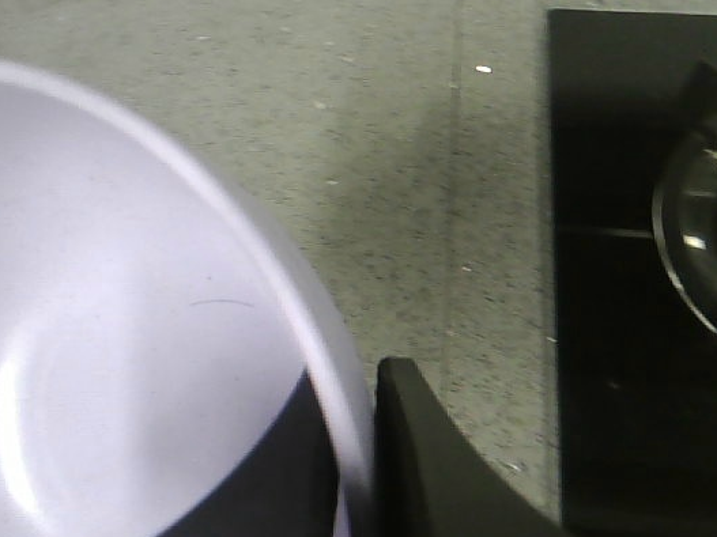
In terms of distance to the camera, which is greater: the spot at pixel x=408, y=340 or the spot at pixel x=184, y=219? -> spot at pixel x=408, y=340
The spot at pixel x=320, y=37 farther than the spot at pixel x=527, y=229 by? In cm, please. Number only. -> 7.1
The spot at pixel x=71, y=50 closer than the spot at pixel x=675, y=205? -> no
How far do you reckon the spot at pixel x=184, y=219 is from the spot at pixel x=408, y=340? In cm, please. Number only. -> 26.5
